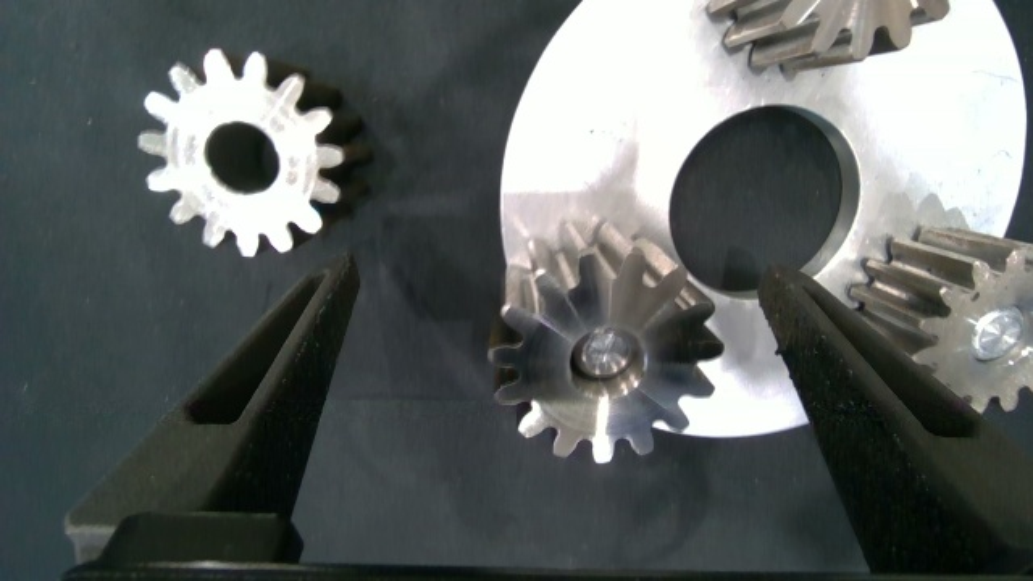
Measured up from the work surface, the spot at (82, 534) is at 8.5 cm.
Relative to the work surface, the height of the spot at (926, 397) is 6.8 cm.
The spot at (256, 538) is 8.8 cm above the work surface.
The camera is 13.8 cm above the work surface.
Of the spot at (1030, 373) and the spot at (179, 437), the spot at (1030, 373) is lower.
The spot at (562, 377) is 3.6 cm above the work surface.
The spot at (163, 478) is 7.9 cm above the work surface.
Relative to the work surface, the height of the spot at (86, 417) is 0.0 cm.
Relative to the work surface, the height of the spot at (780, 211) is 0.0 cm.
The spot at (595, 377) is 3.4 cm above the work surface.
